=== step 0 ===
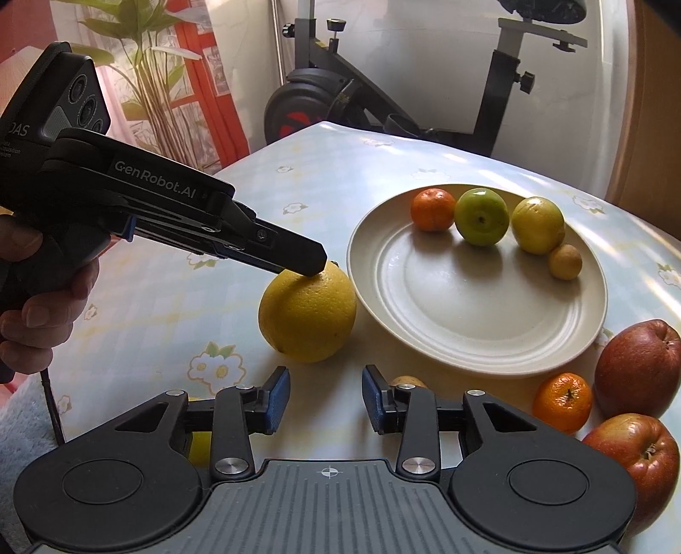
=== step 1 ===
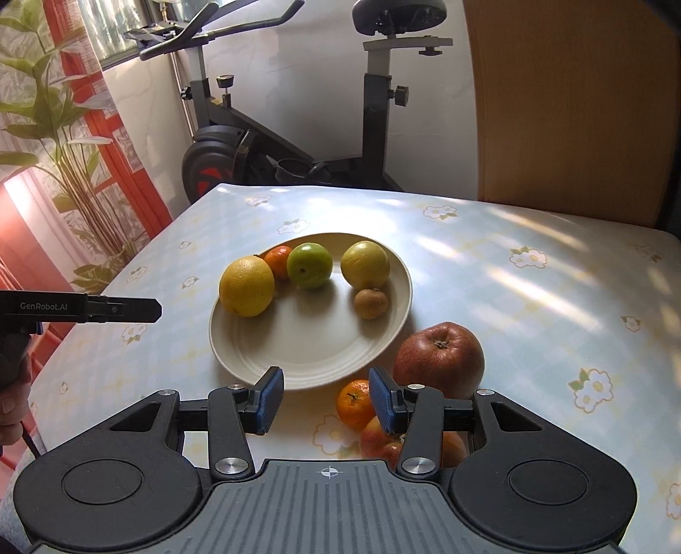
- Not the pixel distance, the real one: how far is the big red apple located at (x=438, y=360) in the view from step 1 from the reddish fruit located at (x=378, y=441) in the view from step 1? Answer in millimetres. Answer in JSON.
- {"answer_mm": 61}
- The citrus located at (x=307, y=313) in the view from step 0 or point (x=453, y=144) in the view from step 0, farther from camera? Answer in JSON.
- {"answer": "point (x=453, y=144) in the view from step 0"}
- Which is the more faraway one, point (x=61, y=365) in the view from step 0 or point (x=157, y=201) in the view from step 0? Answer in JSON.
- {"answer": "point (x=61, y=365) in the view from step 0"}
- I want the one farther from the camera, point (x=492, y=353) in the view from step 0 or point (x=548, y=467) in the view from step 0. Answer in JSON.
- {"answer": "point (x=492, y=353) in the view from step 0"}
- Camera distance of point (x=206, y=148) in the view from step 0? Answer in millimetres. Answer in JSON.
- {"answer_mm": 723}
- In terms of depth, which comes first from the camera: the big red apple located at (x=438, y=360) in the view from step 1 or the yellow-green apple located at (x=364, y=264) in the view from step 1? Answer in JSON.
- {"answer": "big red apple"}
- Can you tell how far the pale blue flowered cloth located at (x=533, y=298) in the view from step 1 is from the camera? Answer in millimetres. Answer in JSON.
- {"answer_mm": 260}
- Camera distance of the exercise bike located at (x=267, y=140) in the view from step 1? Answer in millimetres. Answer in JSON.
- {"answer_mm": 871}
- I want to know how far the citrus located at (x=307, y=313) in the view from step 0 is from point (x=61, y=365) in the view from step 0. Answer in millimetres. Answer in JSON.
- {"answer_mm": 274}
